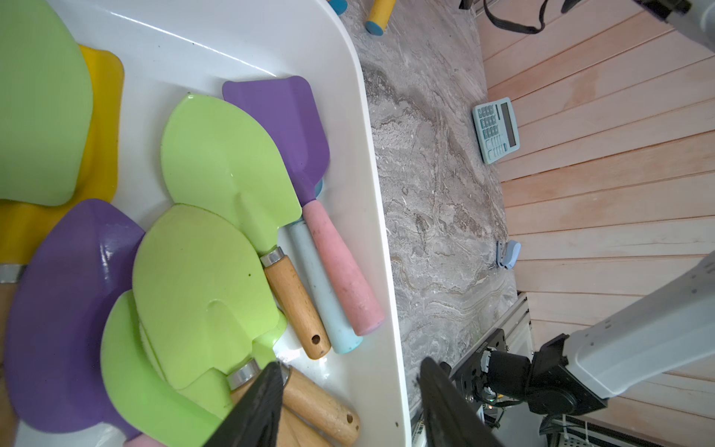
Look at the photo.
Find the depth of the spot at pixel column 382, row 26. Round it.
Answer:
~31 centimetres
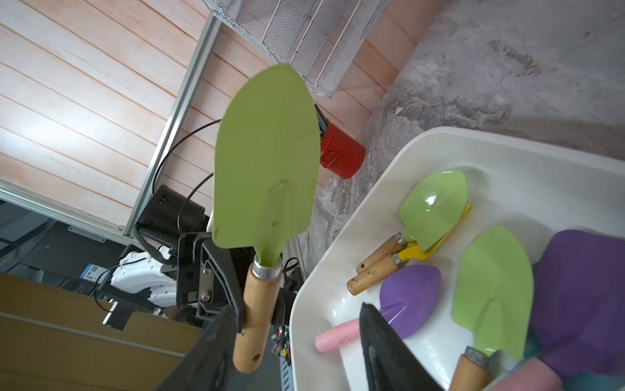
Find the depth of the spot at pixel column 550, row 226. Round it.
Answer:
~19 centimetres
